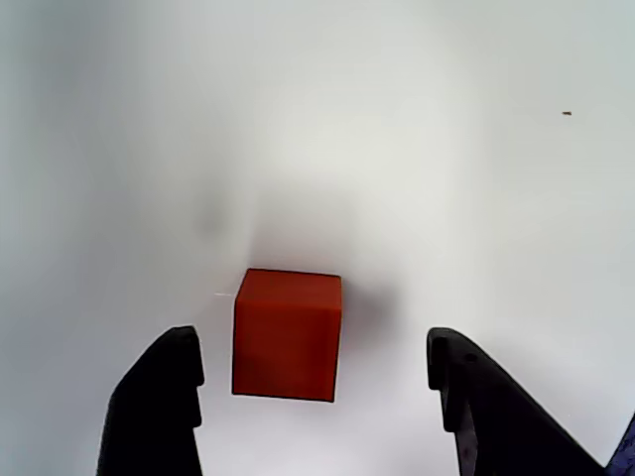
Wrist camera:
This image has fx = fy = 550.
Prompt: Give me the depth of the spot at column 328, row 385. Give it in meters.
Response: Approx. 0.105 m

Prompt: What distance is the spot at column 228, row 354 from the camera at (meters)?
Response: Approx. 0.124 m

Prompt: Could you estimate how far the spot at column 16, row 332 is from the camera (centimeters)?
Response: Approx. 11.9 cm

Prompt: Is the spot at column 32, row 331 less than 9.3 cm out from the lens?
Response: No

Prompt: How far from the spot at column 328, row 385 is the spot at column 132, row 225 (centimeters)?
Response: Approx. 5.8 cm

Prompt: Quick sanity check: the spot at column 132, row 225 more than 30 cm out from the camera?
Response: No

